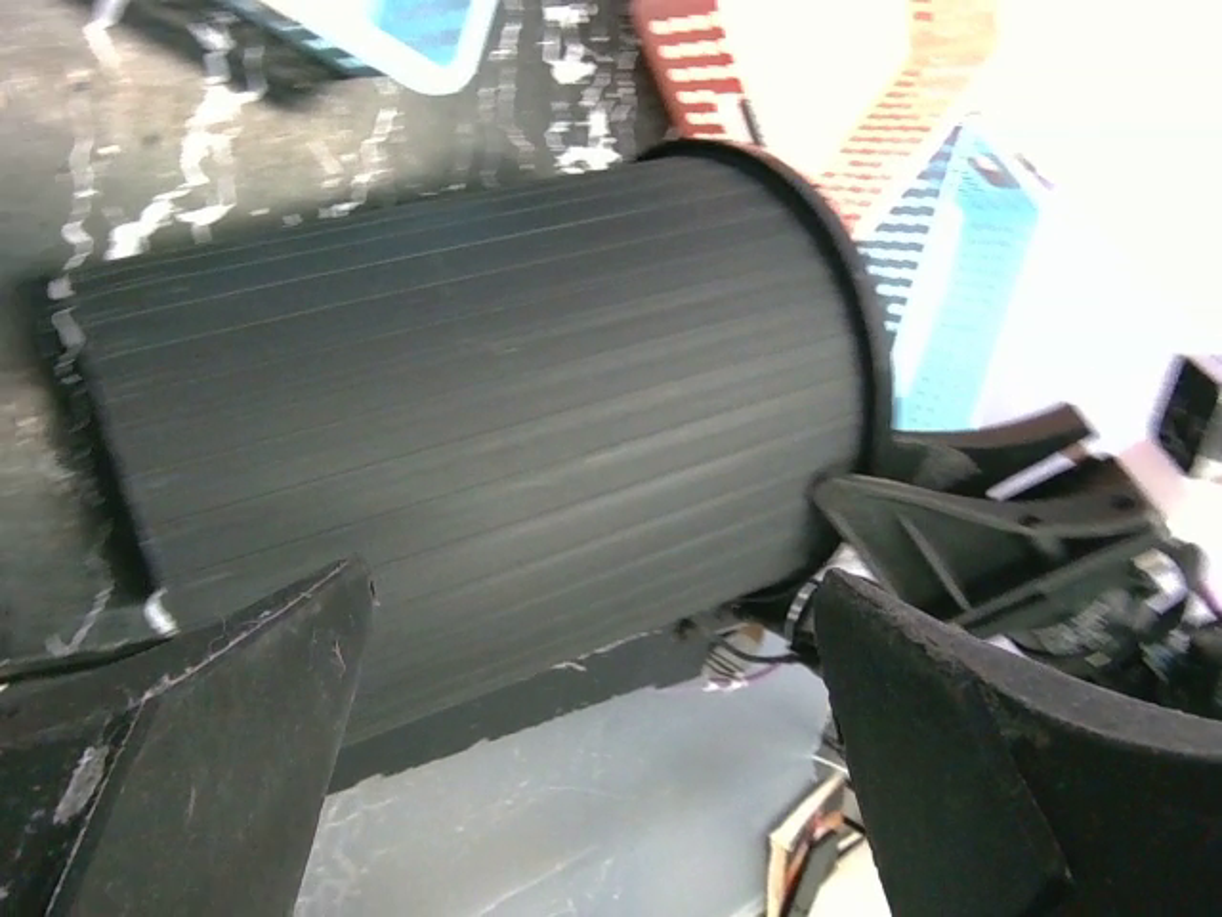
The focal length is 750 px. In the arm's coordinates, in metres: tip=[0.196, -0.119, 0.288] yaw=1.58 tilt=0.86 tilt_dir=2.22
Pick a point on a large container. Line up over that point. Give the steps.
Large container: pixel (558, 400)
Going straight down, the gripper lands at: (323, 408)
Offset right in the picture ≈ 0.069 m
Offset up in the picture ≈ -0.005 m
Picture right, in the arm's axes = (cos(yaw), sin(yaw)) = (cos(1.58), sin(1.58)) = (-0.009, 1.000)
Picture up, in the arm's axes = (-sin(yaw), cos(yaw)) = (-1.000, -0.009)
Move = offset right × picture right + offset up × picture up = 0.069 × (-0.009, 1.000) + (-0.005) × (-1.000, -0.009) = (0.004, 0.069) m
Goal = tip + move = (0.196, -0.119) + (0.004, 0.069) = (0.200, -0.050) m
Distance to move = √(0.004² + 0.069²) = 0.069 m
Lined up already (within 0.02 m)? 0.069 ≥ 0.02, so no
